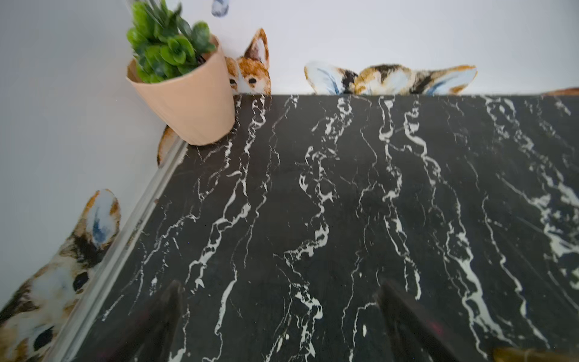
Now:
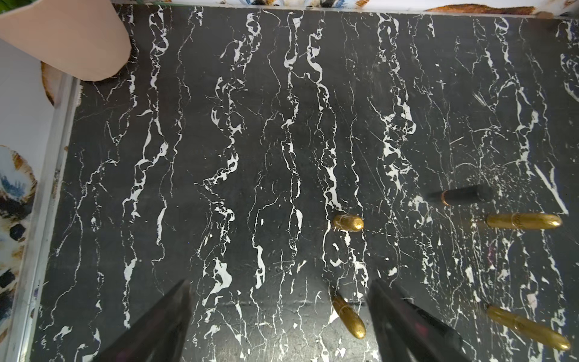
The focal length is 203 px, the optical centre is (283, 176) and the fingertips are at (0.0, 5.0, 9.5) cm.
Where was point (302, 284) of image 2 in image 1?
out of view
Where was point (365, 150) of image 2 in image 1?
[517, 242]
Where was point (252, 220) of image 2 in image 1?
[348, 324]
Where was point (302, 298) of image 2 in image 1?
out of view
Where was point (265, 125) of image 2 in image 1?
[361, 196]
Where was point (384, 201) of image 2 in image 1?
out of view
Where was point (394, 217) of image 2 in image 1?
out of view
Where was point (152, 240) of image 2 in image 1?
[210, 324]
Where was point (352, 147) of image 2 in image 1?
[494, 235]
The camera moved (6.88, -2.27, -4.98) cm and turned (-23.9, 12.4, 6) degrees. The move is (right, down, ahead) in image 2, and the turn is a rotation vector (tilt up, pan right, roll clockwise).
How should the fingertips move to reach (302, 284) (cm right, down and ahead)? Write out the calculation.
In image 1: out of view, so can't triangulate
Depth ≈ 27.8 cm
Right of the camera ≈ 2.7 cm
Down from the camera ≈ 13.9 cm
Offset = (right, down, depth) - fingertips = (2.7, 13.9, 27.8) - (0.0, 5.0, 9.5) = (2.7, 8.9, 18.3) cm
If I closed now, would that point be between the fingertips? no
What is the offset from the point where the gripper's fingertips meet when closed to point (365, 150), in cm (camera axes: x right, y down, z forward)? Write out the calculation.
In image 1: (517, 242)
Lens distortion: small
With the camera's turn undone = (517, 242) rotated by (23.9, -12.4, -6) degrees = (432, 133)
Parallax in x = 432 - 365 = 67 px
Pixels from centre = 432 - 283 = 149 px
Depth = (focal length × move right - pixels from centre × move ahead) / parallax = (203 × 6.88 - 149 × (-4.98)) / 67 = (1396.64 - (-742.02)) / 67 = 2138.66 / 67 = 31.9 cm
Right of the camera ≈ 12.9 cm
Down from the camera ≈ -3.9 cm
Offset = (right, down, depth) - fingertips = (12.9, -3.9, 31.9) - (0.0, 5.0, 9.5) = (12.9, -8.9, 22.4) cm
If I closed now, would that point be between the fingertips? no
